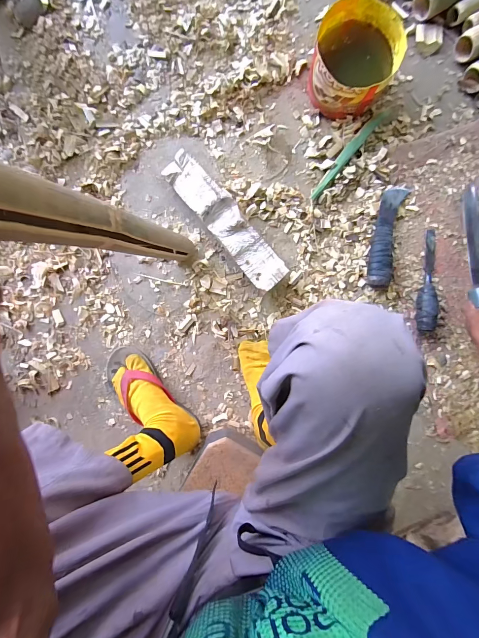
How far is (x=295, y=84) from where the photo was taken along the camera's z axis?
617mm

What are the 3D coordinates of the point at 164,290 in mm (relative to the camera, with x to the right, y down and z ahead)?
(-151, -58, 631)

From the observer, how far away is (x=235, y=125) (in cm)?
61.7

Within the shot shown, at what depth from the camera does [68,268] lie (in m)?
0.622

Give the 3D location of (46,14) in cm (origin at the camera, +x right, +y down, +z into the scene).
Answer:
(-36.9, -58.2, 59.6)

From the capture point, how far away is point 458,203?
60.6 centimetres

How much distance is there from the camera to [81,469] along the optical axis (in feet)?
1.364

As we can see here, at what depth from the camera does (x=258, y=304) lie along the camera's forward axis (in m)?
0.627

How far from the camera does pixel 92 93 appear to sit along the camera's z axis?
601mm

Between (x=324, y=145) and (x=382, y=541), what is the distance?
2.097 ft

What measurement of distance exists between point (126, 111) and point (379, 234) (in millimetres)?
547

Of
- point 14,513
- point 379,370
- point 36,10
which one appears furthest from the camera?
point 36,10

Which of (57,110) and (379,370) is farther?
(57,110)

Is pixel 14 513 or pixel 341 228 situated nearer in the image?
pixel 14 513

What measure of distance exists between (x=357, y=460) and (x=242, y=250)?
1.419 feet

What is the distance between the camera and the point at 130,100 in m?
0.611

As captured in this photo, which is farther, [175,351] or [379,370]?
[175,351]

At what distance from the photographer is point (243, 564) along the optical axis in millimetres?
345

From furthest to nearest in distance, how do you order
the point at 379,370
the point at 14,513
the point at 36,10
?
the point at 36,10
the point at 14,513
the point at 379,370

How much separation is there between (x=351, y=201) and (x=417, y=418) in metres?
0.457

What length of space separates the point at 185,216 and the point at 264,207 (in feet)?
0.526

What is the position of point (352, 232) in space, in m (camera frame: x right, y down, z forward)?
(0.223, -0.172, 0.617)
